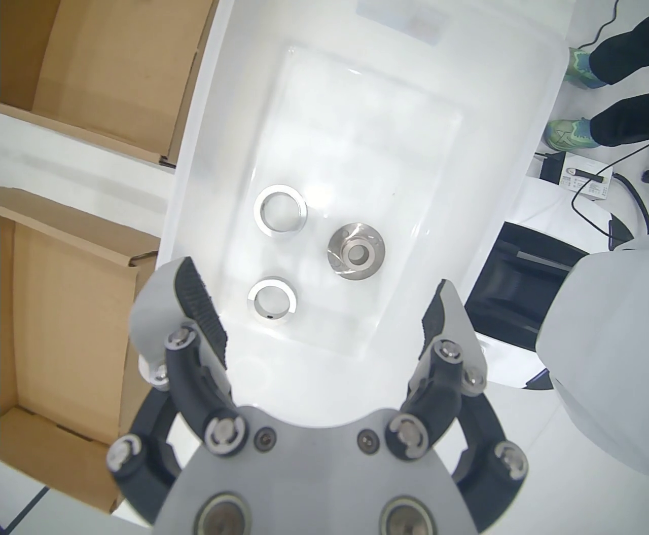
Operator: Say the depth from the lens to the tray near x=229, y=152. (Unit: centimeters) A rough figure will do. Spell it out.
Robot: twenty-three centimetres
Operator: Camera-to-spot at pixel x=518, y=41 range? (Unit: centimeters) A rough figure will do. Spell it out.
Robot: twenty centimetres
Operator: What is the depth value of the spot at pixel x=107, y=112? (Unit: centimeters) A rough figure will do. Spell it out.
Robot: twenty-two centimetres
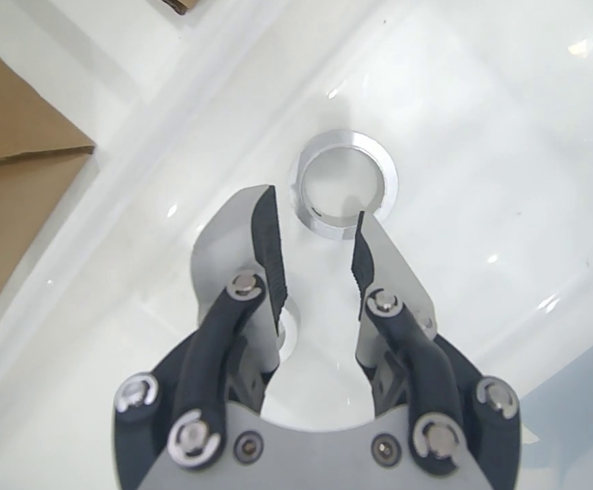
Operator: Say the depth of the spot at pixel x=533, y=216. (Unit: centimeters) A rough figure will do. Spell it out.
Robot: sixteen centimetres
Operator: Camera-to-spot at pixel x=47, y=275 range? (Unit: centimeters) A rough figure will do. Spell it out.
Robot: nineteen centimetres
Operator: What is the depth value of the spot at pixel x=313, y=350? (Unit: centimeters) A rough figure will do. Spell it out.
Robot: nineteen centimetres
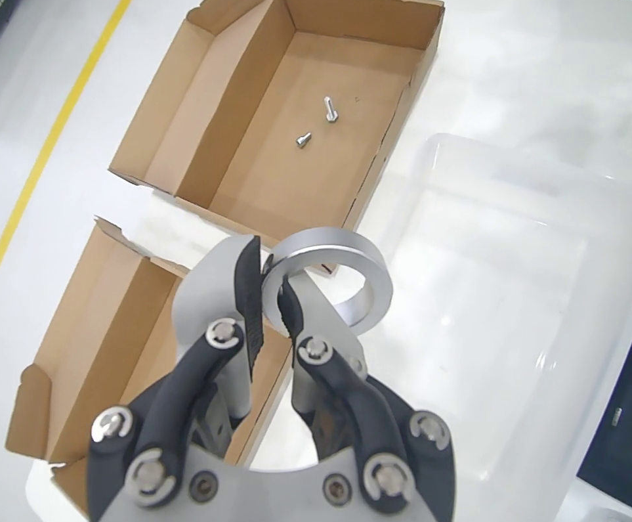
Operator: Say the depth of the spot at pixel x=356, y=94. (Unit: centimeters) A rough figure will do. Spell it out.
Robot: forty-three centimetres
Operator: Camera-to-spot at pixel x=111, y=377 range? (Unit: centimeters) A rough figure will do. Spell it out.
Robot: thirty-nine centimetres
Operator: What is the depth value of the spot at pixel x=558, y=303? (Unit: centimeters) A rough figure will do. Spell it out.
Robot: thirty-four centimetres
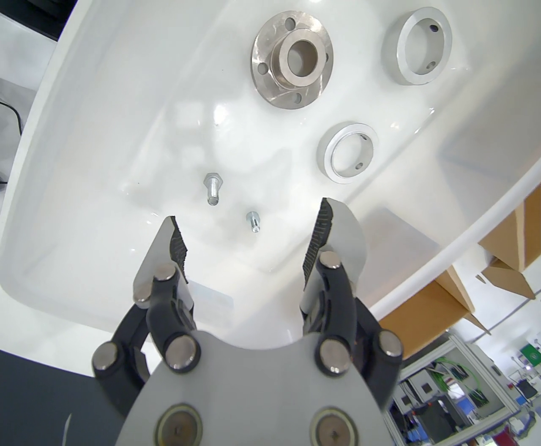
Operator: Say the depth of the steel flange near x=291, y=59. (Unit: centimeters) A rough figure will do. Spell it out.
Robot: twelve centimetres
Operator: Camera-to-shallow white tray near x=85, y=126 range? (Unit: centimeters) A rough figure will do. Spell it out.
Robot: fourteen centimetres
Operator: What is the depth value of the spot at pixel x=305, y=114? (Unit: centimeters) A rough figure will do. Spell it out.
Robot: sixteen centimetres
